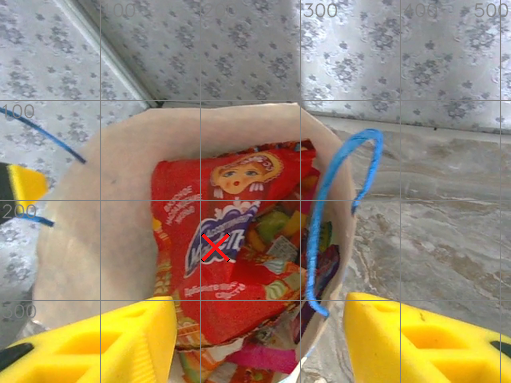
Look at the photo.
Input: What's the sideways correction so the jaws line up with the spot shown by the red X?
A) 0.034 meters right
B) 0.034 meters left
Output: B
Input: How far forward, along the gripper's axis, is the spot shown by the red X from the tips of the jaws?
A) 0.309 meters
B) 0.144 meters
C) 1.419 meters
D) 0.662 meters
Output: B
